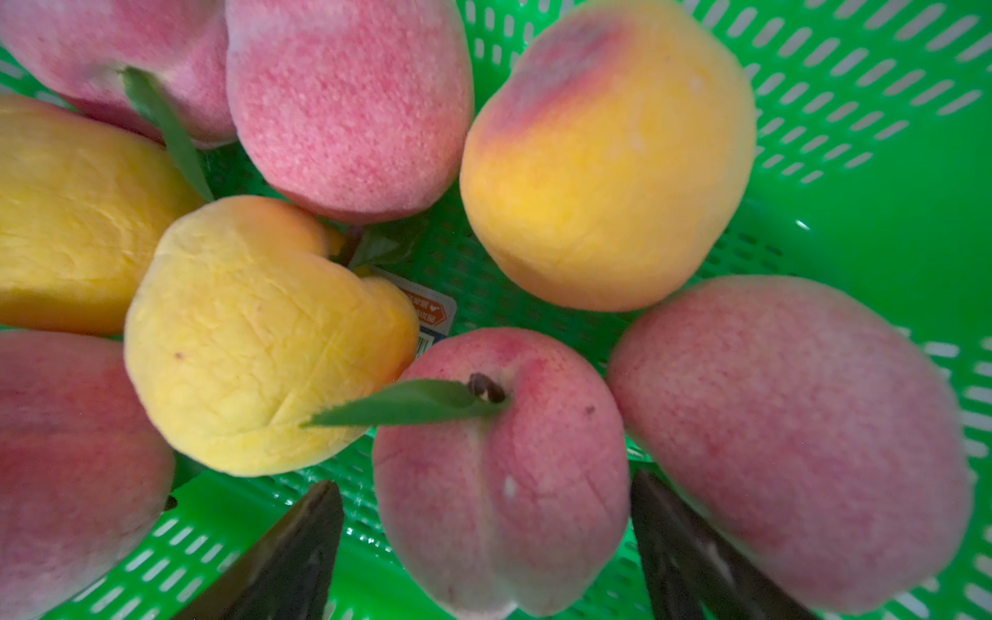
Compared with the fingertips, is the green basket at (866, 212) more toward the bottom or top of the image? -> top
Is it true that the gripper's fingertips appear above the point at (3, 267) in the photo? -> no
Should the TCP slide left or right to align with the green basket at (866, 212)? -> right
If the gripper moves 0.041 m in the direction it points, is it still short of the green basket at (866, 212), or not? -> yes
